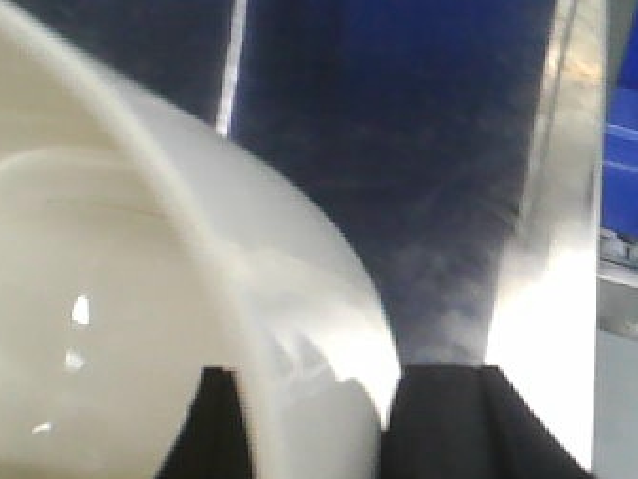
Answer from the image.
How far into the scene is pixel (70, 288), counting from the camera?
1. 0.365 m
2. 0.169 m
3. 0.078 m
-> 2
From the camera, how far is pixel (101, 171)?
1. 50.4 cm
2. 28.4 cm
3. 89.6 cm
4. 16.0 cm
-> 4
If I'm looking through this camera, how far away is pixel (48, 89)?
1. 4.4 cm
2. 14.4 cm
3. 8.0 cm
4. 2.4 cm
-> 2
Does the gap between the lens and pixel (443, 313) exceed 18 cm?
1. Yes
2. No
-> 1
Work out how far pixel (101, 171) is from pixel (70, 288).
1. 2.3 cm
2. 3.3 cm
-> 1
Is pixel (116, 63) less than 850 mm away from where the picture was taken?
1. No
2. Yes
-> 2
